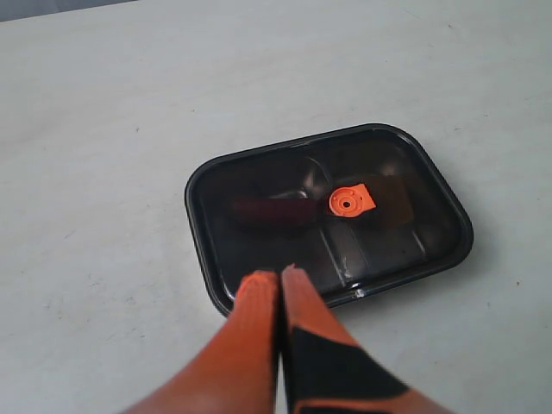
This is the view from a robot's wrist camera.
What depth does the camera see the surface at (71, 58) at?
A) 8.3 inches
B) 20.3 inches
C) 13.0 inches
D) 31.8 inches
B
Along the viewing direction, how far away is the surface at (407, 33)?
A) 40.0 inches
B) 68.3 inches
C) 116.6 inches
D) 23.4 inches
D
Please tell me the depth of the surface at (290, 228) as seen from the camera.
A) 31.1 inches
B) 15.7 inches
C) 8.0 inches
B
